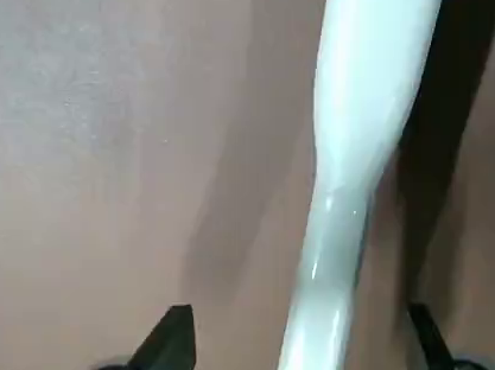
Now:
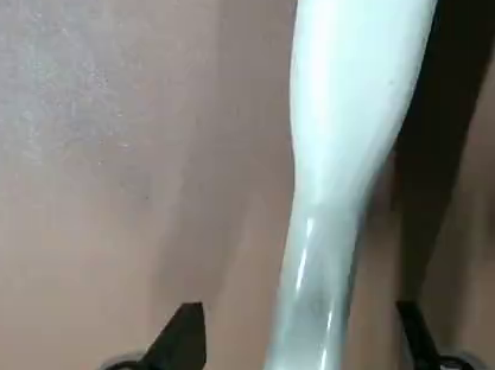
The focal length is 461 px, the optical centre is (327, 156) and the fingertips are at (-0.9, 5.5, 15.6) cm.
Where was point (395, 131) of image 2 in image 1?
[403, 122]
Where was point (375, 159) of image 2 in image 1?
[386, 145]
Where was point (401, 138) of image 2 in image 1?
[407, 129]
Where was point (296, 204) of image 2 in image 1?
[317, 190]
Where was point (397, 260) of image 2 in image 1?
[399, 255]
